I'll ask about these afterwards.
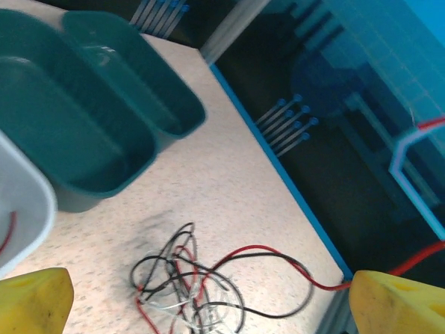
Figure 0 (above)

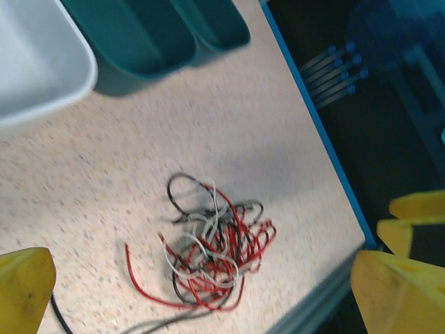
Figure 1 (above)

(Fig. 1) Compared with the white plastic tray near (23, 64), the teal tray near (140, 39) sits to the right in the photo.
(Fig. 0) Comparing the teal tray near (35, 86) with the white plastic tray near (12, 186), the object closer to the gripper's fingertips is the white plastic tray.
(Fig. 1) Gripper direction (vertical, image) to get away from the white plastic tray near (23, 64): down.
